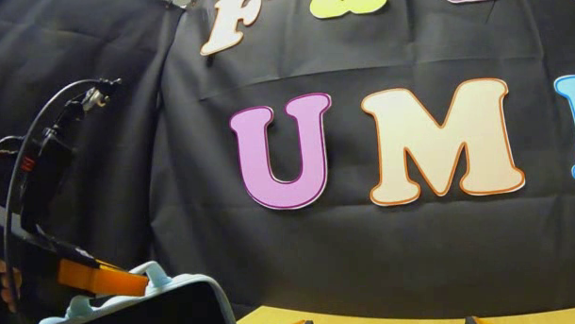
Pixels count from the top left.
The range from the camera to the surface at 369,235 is 696 mm.
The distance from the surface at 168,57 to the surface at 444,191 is 1215 mm.
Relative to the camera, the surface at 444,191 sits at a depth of 618 mm.
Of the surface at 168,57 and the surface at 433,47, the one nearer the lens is the surface at 433,47.
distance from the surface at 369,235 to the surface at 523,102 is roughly 537 mm
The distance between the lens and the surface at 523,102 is 539 mm.
